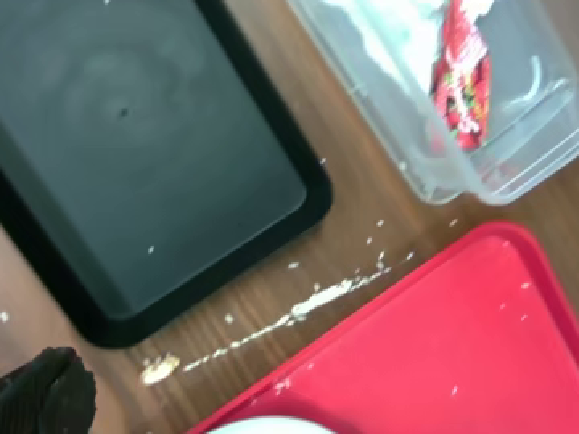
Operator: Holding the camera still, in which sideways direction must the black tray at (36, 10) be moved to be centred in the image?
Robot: Right.
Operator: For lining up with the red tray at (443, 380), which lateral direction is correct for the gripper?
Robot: Right.
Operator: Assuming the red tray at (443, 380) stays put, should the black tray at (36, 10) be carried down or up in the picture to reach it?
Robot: Down.
